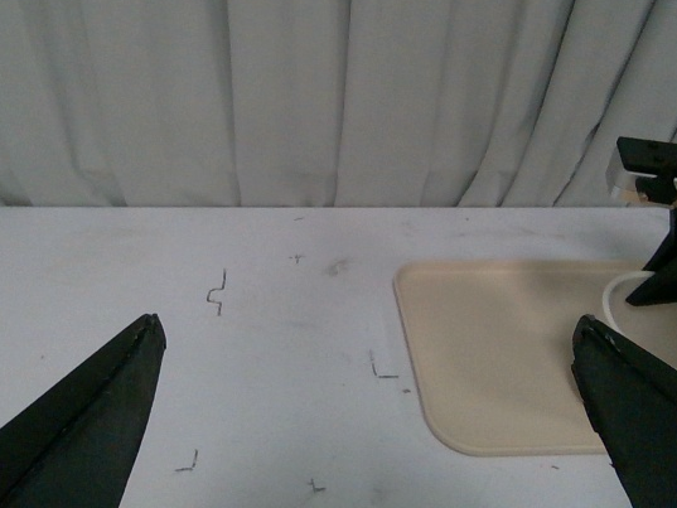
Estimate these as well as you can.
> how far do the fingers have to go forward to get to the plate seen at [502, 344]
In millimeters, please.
~246 mm.
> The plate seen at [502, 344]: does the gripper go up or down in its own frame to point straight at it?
Down.
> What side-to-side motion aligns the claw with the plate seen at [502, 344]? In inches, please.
Right by 6.3 in.
